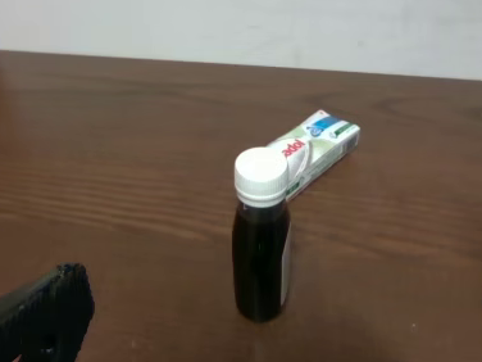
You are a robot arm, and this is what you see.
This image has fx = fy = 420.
Looking at this image, is the white cap located at (263,176) narrow enough for a gripper whose fingers open to 0.6 inches?
No.
Is the width of the dark bottle larger than 0.6 inches?
Yes.
